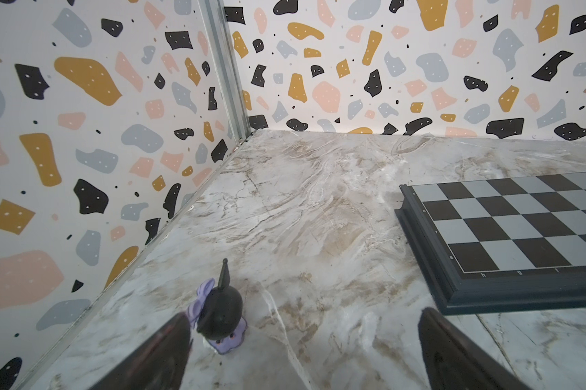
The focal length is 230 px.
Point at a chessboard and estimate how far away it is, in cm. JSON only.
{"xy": [532, 242], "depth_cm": 19.6}
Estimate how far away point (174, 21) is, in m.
0.36
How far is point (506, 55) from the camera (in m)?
0.37
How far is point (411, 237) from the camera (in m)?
0.25
